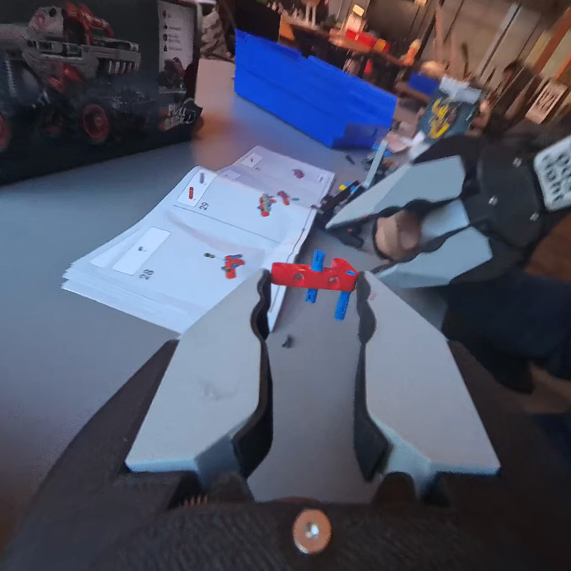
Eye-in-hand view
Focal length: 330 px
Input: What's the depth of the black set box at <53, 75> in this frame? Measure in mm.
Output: 282 millimetres.
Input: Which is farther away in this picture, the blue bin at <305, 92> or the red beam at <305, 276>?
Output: The blue bin.
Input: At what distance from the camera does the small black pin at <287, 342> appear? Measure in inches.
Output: 9.1 inches.
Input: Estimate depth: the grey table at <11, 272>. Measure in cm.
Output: 22.1 centimetres.
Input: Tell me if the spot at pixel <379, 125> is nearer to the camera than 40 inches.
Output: Yes.
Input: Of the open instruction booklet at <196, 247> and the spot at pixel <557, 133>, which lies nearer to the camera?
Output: The open instruction booklet at <196, 247>.
